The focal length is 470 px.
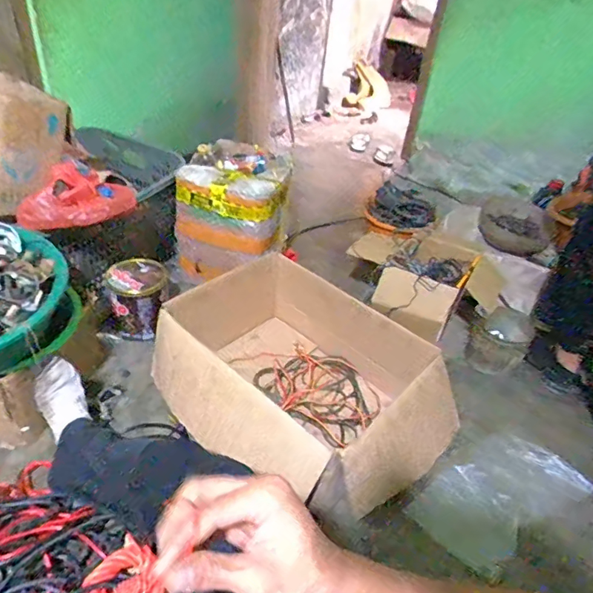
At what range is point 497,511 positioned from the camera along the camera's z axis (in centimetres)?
91.4

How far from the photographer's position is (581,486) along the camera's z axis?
3.092ft

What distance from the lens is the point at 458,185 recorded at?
197.4cm

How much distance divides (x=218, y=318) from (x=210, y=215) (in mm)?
274

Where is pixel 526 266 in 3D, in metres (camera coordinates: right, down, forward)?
(0.644, -0.084, 1.323)

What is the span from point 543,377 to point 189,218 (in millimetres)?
972

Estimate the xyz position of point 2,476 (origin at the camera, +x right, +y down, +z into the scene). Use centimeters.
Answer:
(-55.4, 34.0, 89.0)

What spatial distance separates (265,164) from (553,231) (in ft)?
2.881

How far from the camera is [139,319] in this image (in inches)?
46.50

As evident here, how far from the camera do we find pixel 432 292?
3.670ft

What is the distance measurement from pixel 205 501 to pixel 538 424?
929 mm

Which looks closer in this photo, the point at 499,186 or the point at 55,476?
the point at 55,476

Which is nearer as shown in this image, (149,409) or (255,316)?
(149,409)

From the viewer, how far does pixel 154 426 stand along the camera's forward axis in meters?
0.993

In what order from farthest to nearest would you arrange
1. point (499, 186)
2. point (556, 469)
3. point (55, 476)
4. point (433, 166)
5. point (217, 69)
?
point (433, 166)
point (499, 186)
point (217, 69)
point (556, 469)
point (55, 476)

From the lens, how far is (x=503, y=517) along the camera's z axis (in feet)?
2.970

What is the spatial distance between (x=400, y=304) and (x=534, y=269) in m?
0.468

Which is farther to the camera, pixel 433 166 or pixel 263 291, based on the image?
pixel 433 166

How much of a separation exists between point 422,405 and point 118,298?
74.7 centimetres

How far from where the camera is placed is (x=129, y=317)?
1182mm

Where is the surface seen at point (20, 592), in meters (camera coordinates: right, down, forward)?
(-0.383, 0.411, 0.657)

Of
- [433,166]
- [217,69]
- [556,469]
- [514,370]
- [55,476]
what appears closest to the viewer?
[55,476]

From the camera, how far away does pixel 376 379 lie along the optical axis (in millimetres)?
1110
